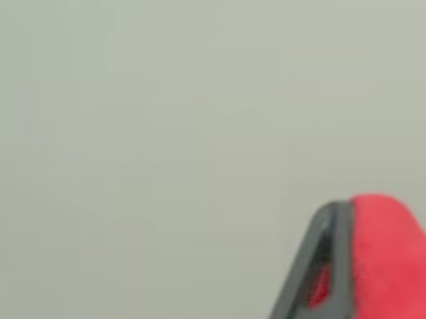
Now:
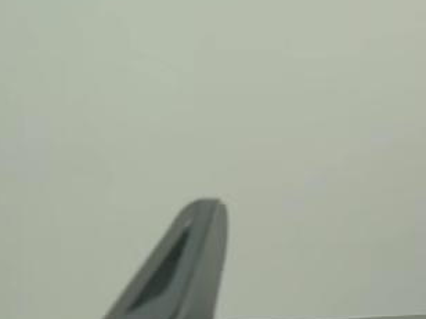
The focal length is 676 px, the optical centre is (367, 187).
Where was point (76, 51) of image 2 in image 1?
out of view
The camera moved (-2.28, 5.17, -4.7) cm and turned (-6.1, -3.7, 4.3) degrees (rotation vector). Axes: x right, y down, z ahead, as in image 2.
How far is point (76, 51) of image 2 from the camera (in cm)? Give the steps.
Same point in image 1: out of view, so can't triangulate
Depth ≈ 68.7 cm
